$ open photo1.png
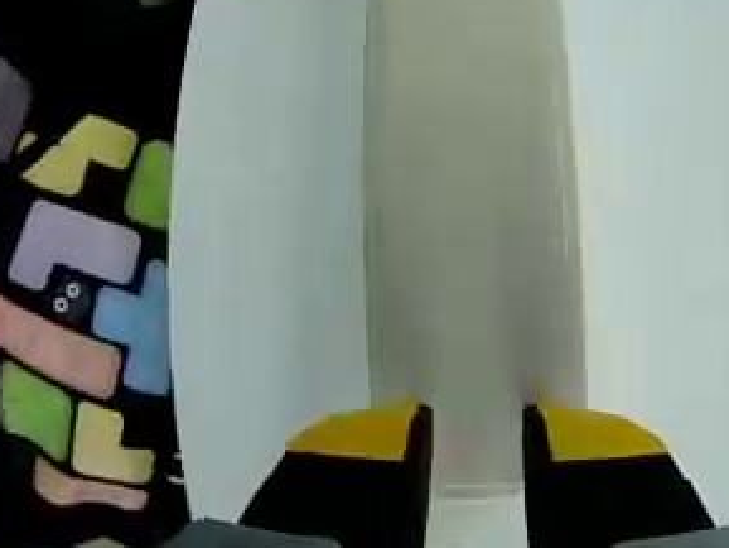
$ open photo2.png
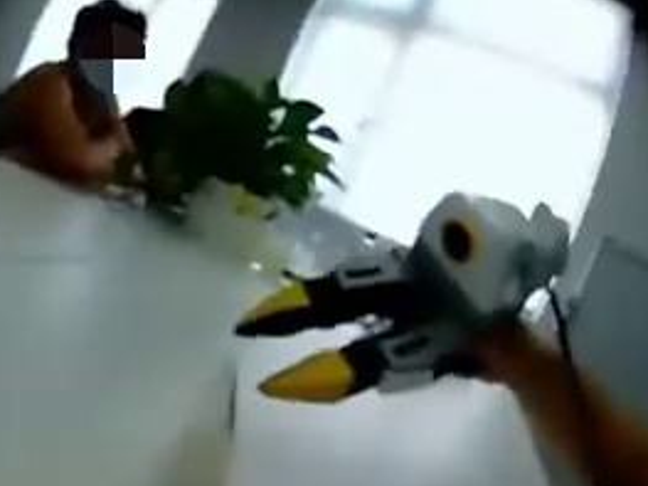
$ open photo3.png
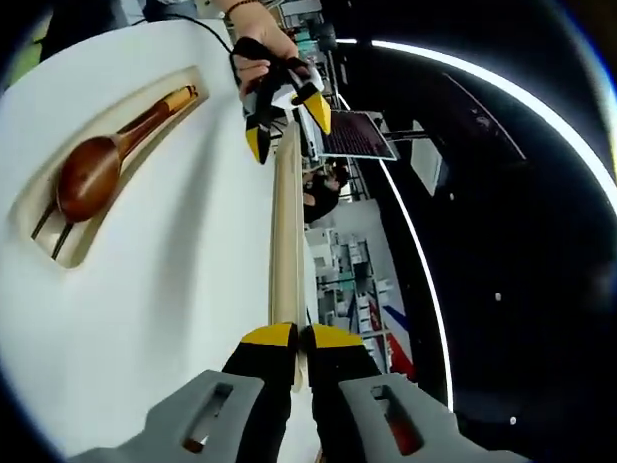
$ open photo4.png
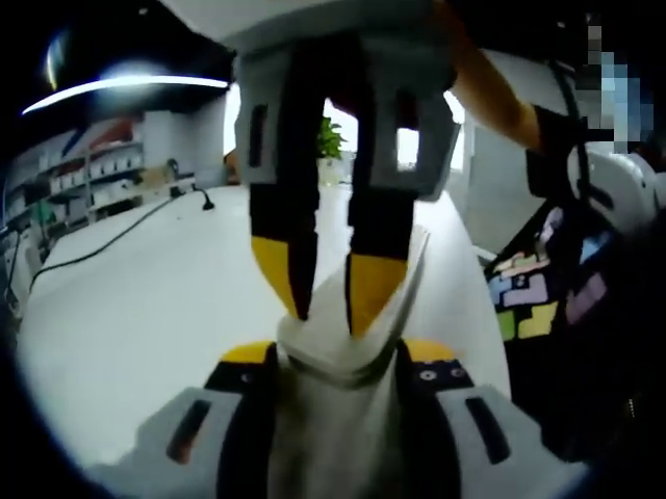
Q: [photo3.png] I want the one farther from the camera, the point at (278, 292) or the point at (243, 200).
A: the point at (243, 200)
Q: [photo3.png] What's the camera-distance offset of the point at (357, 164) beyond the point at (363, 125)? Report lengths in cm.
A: 507.0 cm
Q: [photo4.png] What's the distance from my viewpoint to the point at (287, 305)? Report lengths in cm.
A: 10.5 cm
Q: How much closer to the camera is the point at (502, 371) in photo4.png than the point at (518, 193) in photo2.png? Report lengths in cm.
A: 229.0 cm
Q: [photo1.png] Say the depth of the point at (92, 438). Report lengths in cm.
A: 21.8 cm
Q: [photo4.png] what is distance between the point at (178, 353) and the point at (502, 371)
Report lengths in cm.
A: 20.6 cm
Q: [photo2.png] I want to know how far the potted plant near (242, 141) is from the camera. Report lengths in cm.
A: 99.7 cm
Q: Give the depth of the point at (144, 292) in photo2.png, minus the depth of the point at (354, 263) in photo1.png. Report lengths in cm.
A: 34.8 cm
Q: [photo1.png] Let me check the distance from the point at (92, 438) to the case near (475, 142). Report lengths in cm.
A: 21.2 cm
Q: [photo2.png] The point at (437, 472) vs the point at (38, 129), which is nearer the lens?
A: the point at (437, 472)
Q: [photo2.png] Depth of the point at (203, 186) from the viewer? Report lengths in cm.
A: 99.5 cm
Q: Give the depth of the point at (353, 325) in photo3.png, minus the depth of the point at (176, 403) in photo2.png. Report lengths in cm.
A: 408.0 cm
